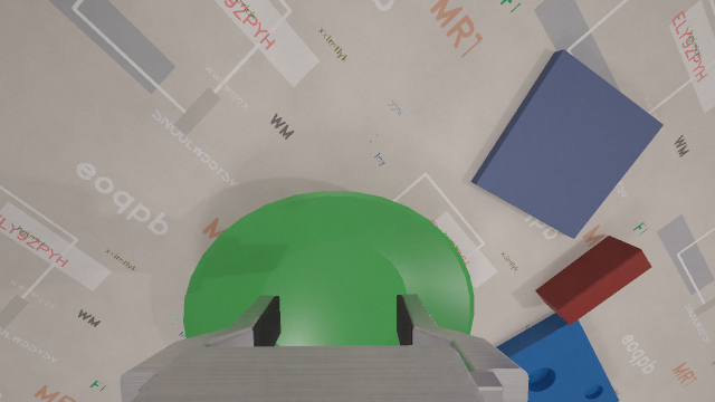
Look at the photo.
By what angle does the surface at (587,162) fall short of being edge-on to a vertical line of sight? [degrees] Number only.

90

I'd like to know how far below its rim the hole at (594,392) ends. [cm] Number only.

0.4

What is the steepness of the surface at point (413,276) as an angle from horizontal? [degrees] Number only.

24

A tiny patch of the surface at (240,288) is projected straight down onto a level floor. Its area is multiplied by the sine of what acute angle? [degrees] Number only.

63

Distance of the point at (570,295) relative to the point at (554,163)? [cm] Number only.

9.2

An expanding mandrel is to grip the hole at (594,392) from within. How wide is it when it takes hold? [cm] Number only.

1.6

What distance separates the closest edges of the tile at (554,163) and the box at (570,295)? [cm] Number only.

2.3

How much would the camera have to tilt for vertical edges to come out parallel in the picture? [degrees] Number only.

72

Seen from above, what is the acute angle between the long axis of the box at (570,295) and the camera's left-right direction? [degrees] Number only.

43

